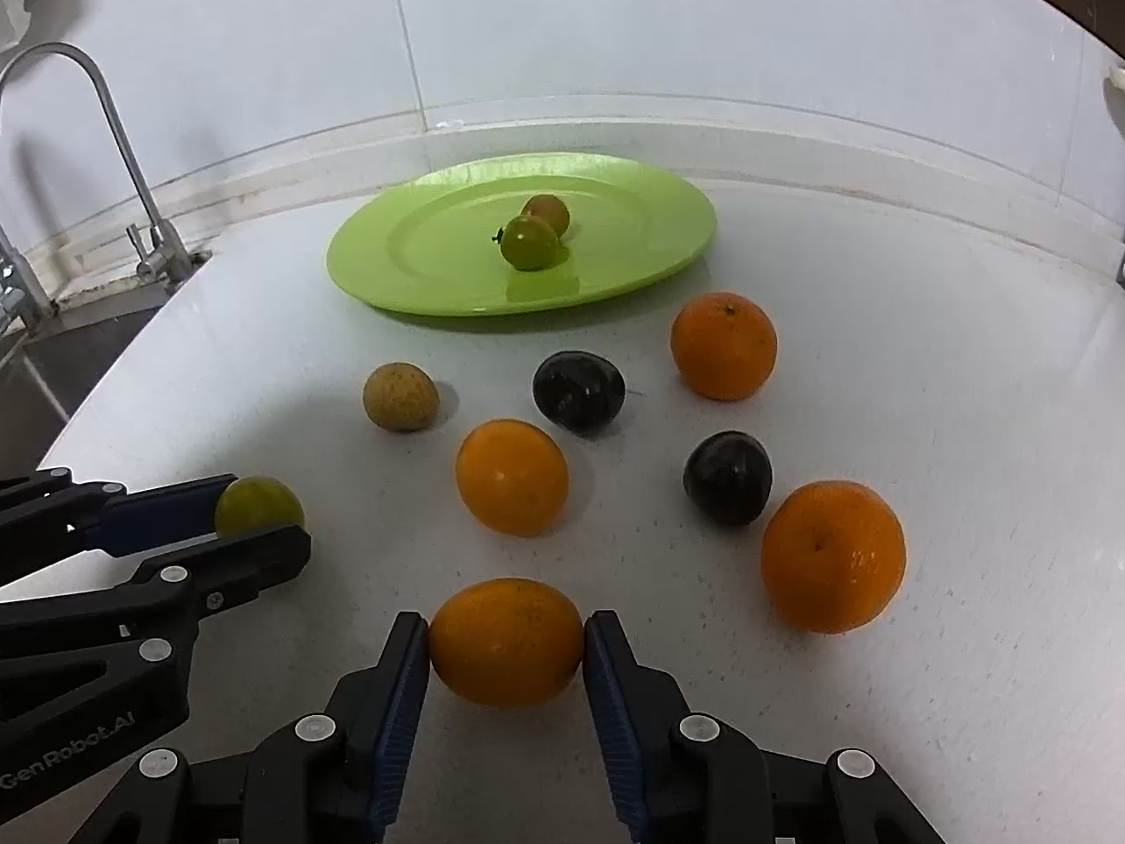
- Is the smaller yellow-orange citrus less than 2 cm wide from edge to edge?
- No
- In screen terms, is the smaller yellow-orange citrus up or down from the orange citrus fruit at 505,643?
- Up
